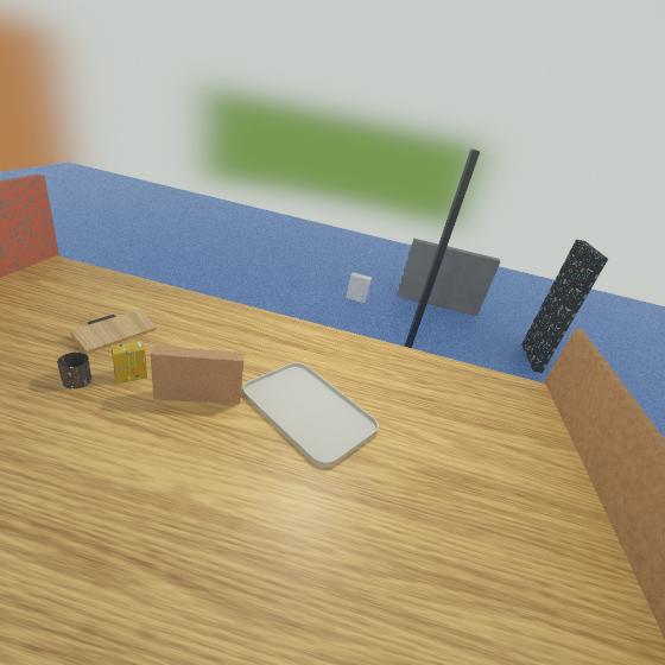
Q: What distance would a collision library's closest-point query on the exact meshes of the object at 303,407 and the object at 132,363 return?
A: 21.4 cm
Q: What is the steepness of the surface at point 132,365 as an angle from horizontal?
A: 90 degrees
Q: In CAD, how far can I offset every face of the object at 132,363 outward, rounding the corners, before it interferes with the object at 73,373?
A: 4.3 cm
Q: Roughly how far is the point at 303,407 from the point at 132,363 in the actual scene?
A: 38.3 cm
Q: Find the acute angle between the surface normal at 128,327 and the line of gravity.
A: 17 degrees
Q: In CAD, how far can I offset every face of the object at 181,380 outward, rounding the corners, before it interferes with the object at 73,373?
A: 13.7 cm
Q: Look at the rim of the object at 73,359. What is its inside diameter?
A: 5.3 cm
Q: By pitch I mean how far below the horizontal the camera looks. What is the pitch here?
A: 31 degrees
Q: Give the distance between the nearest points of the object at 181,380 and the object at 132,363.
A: 4.8 cm
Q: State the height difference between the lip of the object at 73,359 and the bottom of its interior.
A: 5.3 cm
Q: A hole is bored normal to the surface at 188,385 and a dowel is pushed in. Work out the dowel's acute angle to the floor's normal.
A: 90 degrees
